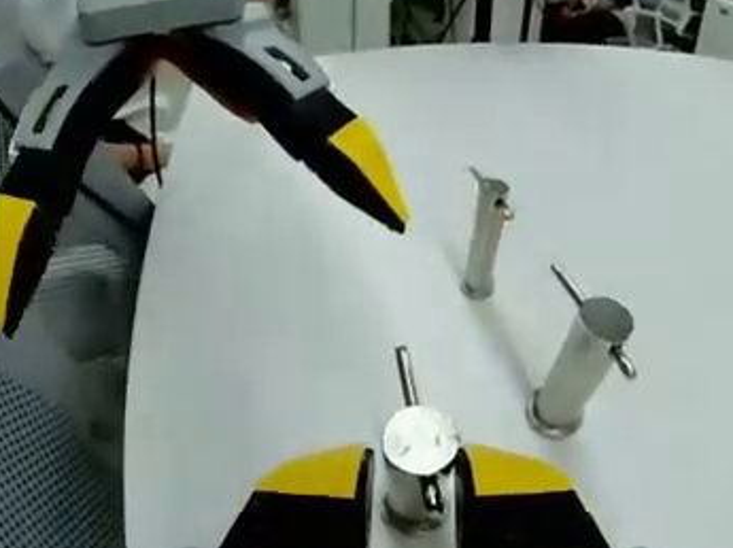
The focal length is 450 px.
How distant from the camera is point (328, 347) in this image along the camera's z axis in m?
0.207

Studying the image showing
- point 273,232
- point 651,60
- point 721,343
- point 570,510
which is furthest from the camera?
point 651,60

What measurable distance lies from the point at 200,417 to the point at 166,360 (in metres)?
0.039

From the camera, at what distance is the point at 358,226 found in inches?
10.60

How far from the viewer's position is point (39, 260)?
136mm

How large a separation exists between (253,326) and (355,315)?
0.051m

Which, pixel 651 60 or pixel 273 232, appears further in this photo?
pixel 651 60

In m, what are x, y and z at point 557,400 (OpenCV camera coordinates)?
(0.071, 0.048, 0.155)

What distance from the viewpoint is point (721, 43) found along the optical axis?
81.64 inches

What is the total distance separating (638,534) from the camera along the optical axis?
0.426 feet

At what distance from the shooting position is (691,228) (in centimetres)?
25.6

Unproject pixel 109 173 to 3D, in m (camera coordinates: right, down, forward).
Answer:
(-0.178, -0.067, 0.269)

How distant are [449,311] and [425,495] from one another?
0.118 metres

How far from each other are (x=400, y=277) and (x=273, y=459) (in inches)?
4.53

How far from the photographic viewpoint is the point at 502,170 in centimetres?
30.9

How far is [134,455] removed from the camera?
166 millimetres

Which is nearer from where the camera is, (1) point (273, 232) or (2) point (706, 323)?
(2) point (706, 323)

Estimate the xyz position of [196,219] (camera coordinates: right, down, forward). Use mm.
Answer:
(-112, -35, 281)

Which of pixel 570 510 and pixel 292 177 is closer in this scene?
pixel 570 510

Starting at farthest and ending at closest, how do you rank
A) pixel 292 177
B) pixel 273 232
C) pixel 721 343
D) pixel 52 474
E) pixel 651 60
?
pixel 651 60, pixel 292 177, pixel 273 232, pixel 721 343, pixel 52 474

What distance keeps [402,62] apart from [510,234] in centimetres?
31.8

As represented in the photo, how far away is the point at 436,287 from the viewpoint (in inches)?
9.09

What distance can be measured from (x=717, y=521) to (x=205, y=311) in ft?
0.863
